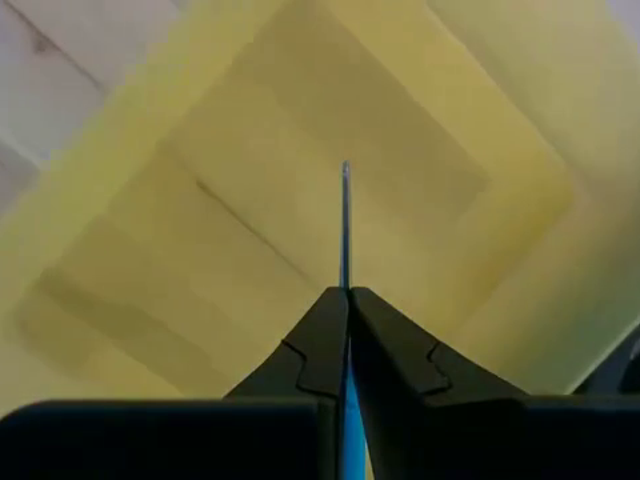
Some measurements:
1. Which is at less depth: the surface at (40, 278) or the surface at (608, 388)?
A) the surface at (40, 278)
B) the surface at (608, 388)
A
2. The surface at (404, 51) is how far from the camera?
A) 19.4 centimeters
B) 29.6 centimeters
A
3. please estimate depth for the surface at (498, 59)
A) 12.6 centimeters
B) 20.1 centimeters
B
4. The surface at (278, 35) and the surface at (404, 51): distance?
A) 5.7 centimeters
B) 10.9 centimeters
A
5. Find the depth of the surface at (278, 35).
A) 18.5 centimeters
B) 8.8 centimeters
A
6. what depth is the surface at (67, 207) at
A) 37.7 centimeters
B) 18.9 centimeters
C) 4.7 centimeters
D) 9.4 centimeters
B
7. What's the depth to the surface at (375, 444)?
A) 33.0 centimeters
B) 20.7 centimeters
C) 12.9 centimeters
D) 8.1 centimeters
D
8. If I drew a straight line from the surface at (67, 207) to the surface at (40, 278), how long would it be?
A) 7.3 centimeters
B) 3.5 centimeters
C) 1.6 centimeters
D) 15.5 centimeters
B
